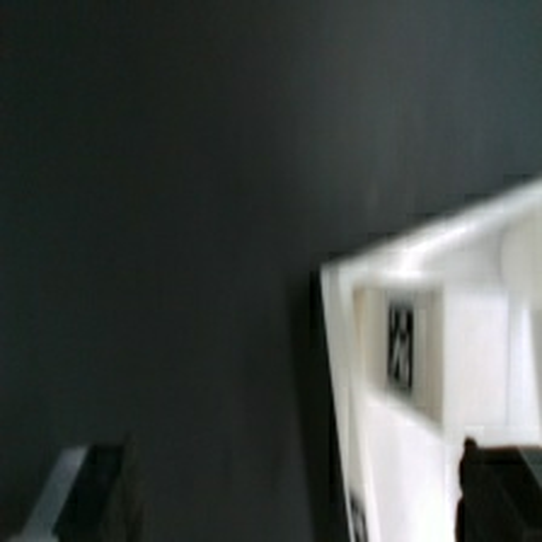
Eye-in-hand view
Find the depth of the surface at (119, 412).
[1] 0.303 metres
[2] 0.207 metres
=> 2
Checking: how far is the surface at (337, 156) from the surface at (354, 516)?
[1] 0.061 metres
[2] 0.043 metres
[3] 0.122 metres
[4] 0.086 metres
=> 3
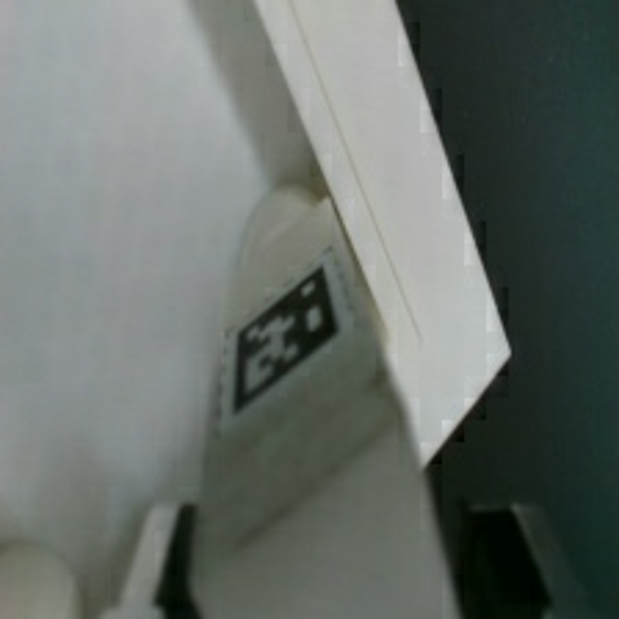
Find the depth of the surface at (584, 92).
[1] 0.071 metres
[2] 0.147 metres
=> 2
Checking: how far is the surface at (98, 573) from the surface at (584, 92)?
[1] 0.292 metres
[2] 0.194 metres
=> 2
